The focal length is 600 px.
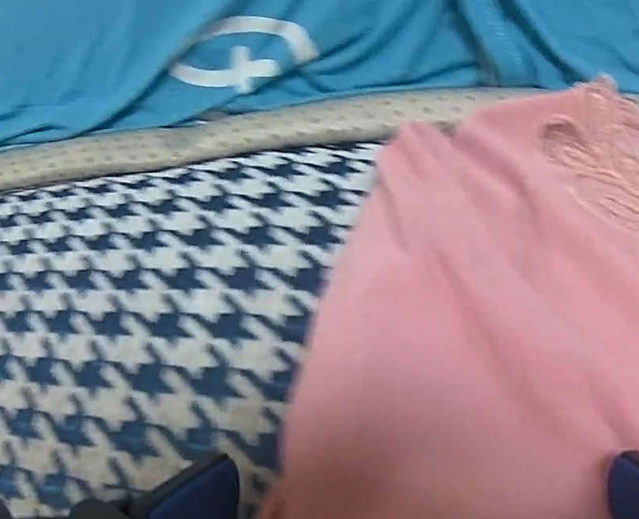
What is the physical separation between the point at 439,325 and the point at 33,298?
16.7 cm

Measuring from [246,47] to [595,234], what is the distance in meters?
0.189

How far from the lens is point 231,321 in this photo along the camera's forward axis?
199mm

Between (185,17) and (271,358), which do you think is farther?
(185,17)

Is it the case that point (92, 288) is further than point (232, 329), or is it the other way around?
point (92, 288)

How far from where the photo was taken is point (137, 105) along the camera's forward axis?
30.4 centimetres

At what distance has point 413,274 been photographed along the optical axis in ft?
0.601

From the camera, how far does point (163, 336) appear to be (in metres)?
0.200

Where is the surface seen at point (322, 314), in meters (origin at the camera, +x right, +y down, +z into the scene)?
(0.001, 0.017, 0.179)

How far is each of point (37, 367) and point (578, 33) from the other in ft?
0.887

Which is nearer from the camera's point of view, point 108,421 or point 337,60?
point 108,421

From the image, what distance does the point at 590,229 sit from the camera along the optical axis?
0.189 metres

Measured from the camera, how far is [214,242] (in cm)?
22.9

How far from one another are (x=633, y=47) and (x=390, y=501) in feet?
0.766

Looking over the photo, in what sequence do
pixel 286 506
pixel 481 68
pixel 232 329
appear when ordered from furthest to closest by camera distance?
pixel 481 68 > pixel 232 329 > pixel 286 506

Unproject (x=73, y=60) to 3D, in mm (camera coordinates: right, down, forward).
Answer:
(-142, -113, 302)

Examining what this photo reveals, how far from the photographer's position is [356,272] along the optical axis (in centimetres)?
18.7

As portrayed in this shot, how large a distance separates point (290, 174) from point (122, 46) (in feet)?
0.423

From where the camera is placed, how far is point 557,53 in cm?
24.8

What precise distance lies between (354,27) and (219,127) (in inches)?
3.16

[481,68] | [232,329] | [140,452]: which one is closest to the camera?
[140,452]

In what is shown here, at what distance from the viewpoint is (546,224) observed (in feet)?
0.636

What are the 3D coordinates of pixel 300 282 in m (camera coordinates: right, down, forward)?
(-0.007, 0.008, 0.205)
